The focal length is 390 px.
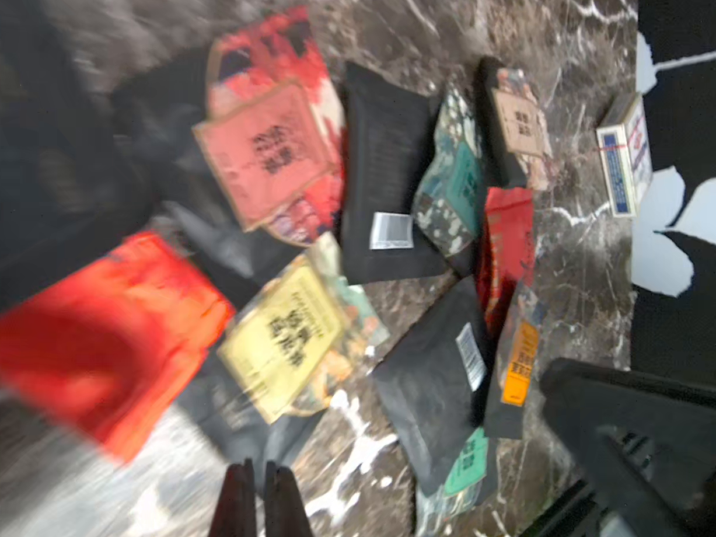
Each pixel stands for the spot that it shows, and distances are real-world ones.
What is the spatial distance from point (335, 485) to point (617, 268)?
38.7 centimetres

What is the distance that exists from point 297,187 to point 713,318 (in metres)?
0.560

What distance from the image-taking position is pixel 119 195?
90mm

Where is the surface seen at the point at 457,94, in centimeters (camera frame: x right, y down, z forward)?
(5.1, -8.9, 23.1)

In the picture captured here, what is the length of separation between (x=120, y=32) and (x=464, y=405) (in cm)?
23.4

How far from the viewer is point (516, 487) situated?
315 millimetres

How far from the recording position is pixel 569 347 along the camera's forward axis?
14.84 inches

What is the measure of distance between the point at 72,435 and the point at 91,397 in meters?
0.017

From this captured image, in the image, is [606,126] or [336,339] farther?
[606,126]

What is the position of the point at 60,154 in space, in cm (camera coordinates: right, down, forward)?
(-7.1, -2.6, 8.1)

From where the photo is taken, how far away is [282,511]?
75 millimetres

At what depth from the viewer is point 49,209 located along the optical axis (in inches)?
3.11

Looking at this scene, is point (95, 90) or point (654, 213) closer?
point (95, 90)

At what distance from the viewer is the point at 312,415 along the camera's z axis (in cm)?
16.9

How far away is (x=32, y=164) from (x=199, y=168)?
51 mm

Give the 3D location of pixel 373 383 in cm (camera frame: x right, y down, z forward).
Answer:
(0.5, 5.2, 19.8)

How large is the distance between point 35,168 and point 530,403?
33.7 cm

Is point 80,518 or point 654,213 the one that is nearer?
point 80,518

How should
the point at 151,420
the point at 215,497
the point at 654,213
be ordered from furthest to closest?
the point at 654,213, the point at 215,497, the point at 151,420

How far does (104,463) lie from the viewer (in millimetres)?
107

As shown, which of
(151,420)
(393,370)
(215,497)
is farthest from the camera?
(393,370)

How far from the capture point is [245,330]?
140 mm

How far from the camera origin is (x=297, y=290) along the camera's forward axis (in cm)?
15.8
